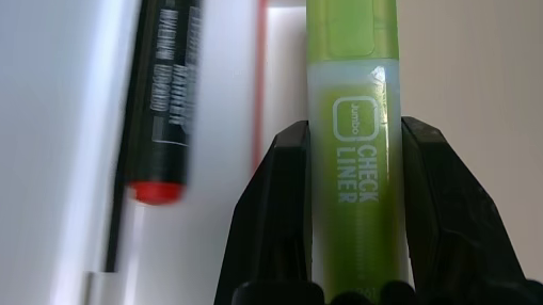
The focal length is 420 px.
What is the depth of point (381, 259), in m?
0.099
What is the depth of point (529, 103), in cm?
15.5
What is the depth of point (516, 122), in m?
0.153
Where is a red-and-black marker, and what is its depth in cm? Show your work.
Pixel: (163, 123)
Edges: (144, 50), (197, 55)
Span in pixels = √((197 - 144)² + (55 - 50)²) = 53 px
Actual span ≈ 1.9 cm
Depth = focal length × actual span / span in pixels = 420 × 1.9 / 53 = 15.1 cm
